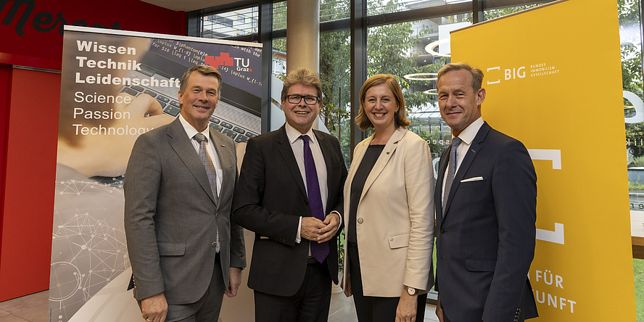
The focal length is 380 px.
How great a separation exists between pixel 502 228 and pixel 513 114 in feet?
3.01

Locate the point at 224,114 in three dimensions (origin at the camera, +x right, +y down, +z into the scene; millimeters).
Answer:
(-770, -363, 3004)

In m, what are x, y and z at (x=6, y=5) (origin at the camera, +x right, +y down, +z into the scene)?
(-3.33, -1.64, 4.02)

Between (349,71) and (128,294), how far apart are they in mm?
3549

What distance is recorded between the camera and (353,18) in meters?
4.81

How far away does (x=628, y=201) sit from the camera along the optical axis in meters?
1.66

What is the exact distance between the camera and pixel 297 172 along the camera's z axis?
196cm

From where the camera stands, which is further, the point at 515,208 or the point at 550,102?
the point at 550,102

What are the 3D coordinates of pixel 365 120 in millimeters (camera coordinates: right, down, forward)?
(248, -232, 2154)

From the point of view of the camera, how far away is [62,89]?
263 centimetres

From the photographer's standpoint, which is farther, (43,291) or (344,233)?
(43,291)

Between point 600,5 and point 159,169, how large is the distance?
7.13ft

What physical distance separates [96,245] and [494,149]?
105 inches

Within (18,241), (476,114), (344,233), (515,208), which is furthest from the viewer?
(18,241)

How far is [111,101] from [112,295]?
1.39 m

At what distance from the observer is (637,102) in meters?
3.46

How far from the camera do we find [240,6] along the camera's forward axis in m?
5.75

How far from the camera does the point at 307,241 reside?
6.24 ft

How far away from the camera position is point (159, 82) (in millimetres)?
2838

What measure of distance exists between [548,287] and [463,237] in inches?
30.2

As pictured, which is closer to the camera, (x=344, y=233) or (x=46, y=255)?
(x=344, y=233)

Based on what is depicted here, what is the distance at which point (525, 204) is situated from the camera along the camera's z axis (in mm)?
1413

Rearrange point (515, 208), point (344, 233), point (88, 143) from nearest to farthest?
point (515, 208) → point (344, 233) → point (88, 143)
